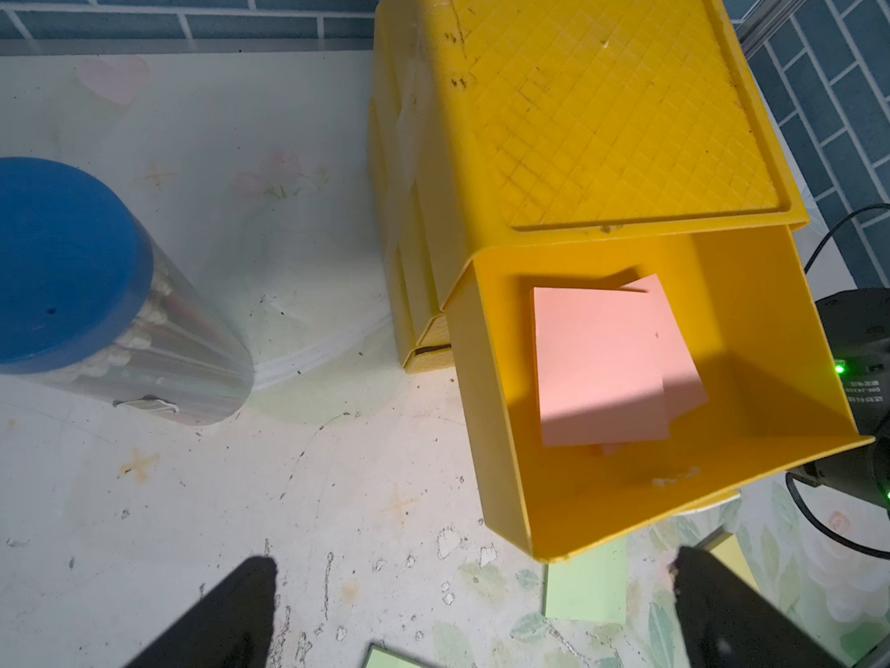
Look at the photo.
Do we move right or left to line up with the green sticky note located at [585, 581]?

The answer is right.

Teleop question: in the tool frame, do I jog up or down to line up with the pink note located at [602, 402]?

To aim directly at the pink note located at [602, 402], the end effector must shift, in its own frame, down.

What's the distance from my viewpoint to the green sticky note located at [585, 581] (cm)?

It's about 35.7 cm away.

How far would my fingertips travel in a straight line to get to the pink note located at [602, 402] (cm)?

13.9 cm in a straight line.

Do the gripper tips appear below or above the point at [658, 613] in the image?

In the image, the gripper tips are above the point at [658, 613].

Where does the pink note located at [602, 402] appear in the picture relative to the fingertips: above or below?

The pink note located at [602, 402] appears above the fingertips in the picture.

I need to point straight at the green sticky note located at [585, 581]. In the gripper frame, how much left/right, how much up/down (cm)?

You'd move 9.4 cm to the right and 25.8 cm down.

